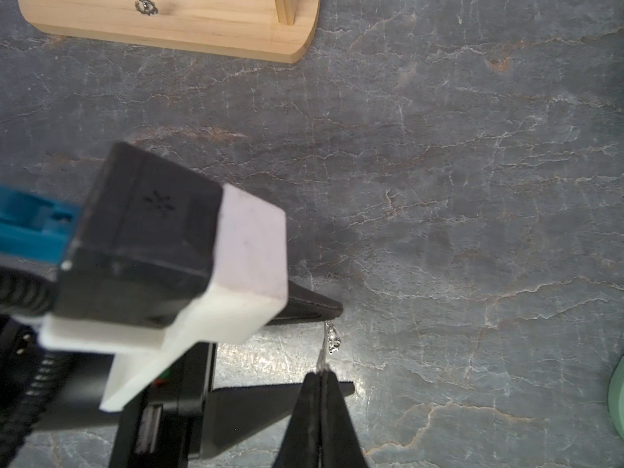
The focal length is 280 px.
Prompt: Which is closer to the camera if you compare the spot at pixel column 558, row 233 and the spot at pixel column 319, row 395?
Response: the spot at pixel column 319, row 395

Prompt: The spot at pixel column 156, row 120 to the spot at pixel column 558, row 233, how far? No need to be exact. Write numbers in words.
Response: thirty-five centimetres

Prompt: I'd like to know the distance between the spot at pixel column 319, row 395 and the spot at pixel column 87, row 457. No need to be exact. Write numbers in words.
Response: twenty-eight centimetres

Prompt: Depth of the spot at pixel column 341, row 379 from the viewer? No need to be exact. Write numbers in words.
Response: twenty-three centimetres

